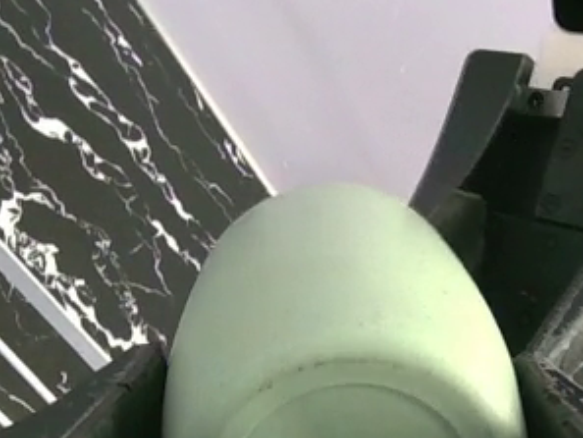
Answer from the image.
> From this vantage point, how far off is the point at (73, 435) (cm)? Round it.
10
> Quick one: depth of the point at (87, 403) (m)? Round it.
0.11
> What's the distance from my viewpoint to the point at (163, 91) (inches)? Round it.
25
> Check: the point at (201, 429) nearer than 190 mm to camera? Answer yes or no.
Yes
